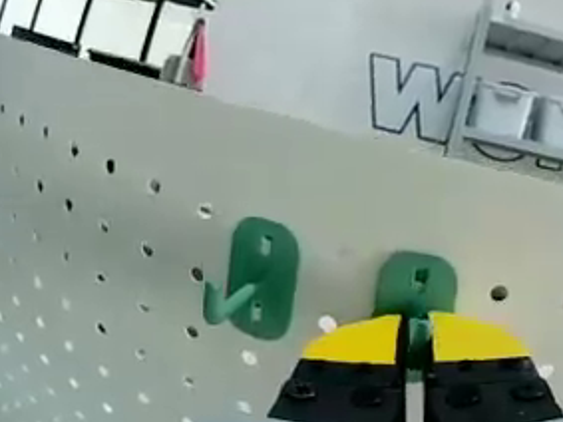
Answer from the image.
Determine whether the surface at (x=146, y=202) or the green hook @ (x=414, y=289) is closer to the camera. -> The closer one is the green hook @ (x=414, y=289).
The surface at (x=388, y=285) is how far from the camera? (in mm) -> About 131 millimetres from the camera.
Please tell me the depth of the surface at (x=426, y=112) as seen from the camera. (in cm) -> It's roughly 233.4 centimetres from the lens.
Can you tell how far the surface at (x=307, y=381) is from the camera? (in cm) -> 9.0 centimetres.
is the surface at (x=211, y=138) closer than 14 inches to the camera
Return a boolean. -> True
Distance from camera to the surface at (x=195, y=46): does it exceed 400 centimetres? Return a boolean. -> False
